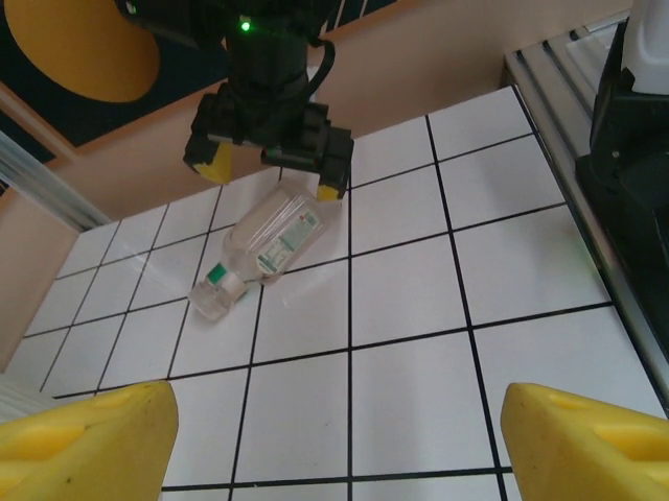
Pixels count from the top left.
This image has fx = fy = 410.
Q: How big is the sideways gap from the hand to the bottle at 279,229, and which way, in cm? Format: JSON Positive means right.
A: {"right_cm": -5.5}
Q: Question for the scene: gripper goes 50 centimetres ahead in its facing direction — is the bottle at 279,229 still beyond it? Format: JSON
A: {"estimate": false}
